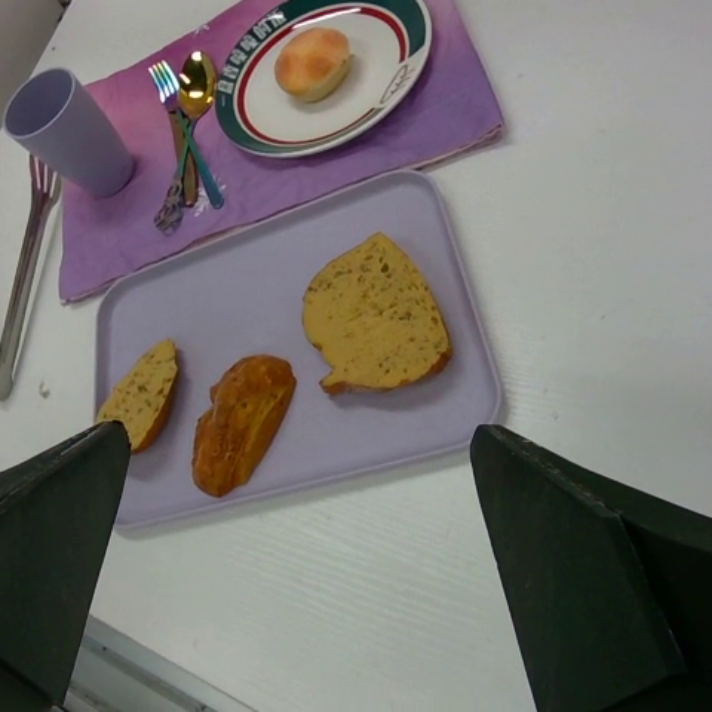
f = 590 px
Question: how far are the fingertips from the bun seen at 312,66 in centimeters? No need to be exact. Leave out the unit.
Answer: 42

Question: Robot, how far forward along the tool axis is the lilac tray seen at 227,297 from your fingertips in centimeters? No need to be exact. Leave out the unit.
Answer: 26

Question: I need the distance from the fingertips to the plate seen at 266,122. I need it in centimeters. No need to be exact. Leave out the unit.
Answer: 43

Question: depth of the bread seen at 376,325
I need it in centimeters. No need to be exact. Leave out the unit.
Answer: 38

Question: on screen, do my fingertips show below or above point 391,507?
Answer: above

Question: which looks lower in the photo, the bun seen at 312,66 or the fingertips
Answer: the fingertips

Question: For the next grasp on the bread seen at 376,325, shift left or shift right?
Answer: right

